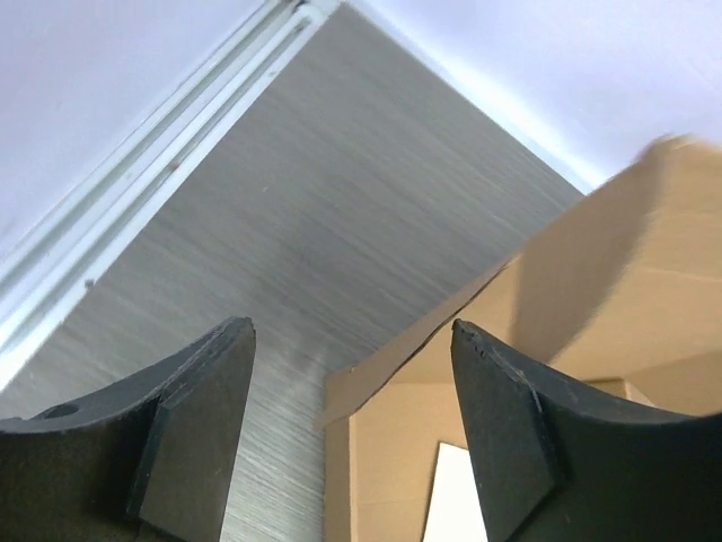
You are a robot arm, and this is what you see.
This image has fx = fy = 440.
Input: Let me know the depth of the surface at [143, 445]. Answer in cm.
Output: 7.2 cm
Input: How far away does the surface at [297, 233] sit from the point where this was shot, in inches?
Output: 15.0 in
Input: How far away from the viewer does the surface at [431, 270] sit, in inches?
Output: 16.7 in
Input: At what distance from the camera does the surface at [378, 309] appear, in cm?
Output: 39.1 cm
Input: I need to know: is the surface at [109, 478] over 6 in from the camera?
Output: no
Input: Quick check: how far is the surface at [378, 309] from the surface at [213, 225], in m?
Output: 0.155 m
